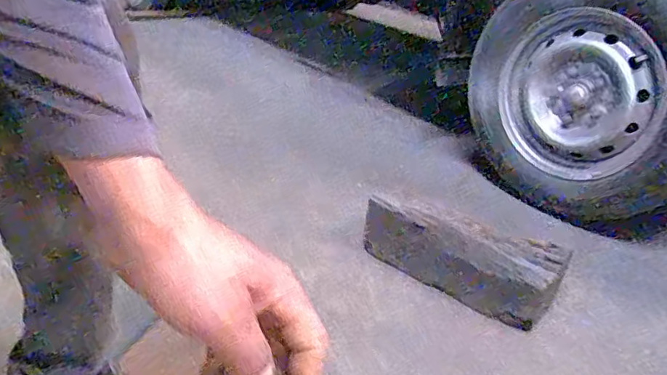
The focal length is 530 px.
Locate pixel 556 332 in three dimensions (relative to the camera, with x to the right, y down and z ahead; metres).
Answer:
(0.449, 0.291, 1.056)

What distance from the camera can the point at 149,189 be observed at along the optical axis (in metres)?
0.28

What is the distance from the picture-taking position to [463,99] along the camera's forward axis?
5.145 ft

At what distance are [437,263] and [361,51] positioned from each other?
0.92 m

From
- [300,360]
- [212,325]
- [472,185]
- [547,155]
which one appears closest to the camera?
[212,325]

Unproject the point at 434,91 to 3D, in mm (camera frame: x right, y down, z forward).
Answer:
(320, -304, 1669)

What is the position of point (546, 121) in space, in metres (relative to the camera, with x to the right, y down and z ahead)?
(0.567, -0.175, 1.396)

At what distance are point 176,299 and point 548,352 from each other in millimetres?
922

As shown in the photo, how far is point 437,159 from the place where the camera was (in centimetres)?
163.1

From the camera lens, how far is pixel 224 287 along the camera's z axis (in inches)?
10.65

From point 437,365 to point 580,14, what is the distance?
910 millimetres

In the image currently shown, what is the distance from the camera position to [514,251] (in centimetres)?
100.6

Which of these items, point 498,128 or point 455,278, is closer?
point 455,278

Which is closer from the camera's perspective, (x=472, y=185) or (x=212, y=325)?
(x=212, y=325)

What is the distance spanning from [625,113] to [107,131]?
4.071ft

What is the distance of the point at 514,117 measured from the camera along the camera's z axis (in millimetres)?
1463

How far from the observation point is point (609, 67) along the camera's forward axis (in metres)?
1.23

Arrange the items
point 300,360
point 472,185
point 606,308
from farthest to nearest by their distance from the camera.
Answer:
1. point 472,185
2. point 606,308
3. point 300,360

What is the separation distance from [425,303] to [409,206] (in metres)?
0.20

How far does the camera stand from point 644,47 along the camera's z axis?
1137mm

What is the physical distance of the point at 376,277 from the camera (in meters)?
1.10

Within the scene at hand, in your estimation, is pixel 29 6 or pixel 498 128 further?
pixel 498 128

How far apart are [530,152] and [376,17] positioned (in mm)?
668
